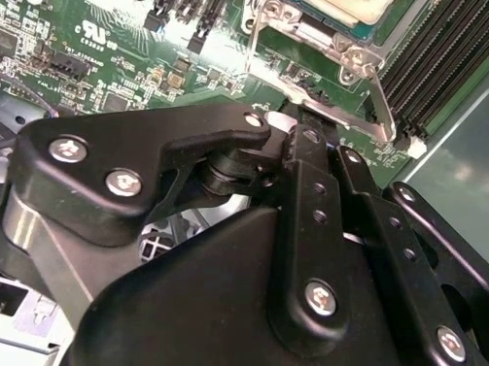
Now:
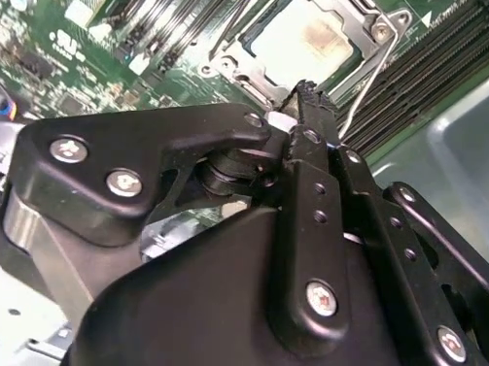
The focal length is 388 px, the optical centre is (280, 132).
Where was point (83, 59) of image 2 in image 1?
[115, 47]
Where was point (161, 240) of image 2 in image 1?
hidden
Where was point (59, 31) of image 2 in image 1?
[84, 22]
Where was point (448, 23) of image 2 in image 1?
out of view
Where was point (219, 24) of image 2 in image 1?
out of view
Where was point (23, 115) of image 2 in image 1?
hidden
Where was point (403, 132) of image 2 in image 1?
out of view
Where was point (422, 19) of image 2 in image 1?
out of view
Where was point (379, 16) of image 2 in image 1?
out of view
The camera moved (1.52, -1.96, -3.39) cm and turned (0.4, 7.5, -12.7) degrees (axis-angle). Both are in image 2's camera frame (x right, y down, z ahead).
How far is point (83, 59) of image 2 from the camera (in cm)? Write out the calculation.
Match in image 1: (115, 47)
Lens distortion: small
Without the rotation = (115, 47) rotated by (-0.4, -7.5, 12.7) degrees = (77, 2)
Shift in y = 2 - 59 = -57 px
Pixels from centre = 2 - 132 = -130 px
Depth = (focal length × move down - pixels from centre × move ahead) / shift = (388 × (-1.96) - (-130) × (-3.39)) / (-57) = (-760.48 - 440.7) / (-57) = -1201.18 / (-57) = 21.1 cm
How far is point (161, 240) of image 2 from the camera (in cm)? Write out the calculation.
Match in image 1: hidden, so can't triangulate
Depth by eye ≈ 30.7 cm
